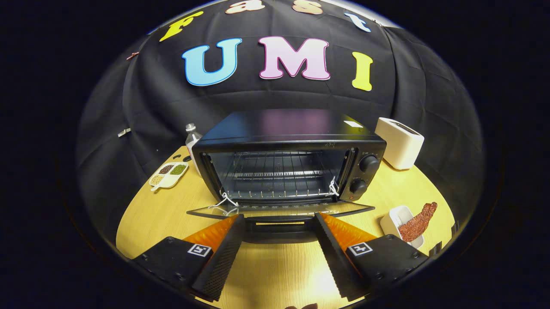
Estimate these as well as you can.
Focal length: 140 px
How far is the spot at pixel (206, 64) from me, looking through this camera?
467 millimeters

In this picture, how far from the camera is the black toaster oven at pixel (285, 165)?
409 millimeters

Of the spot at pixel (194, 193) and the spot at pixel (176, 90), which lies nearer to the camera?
the spot at pixel (194, 193)

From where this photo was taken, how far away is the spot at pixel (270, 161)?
426 millimeters

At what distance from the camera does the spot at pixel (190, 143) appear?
333 millimeters

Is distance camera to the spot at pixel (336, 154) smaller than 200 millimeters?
no

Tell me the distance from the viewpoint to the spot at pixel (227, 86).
568 millimeters

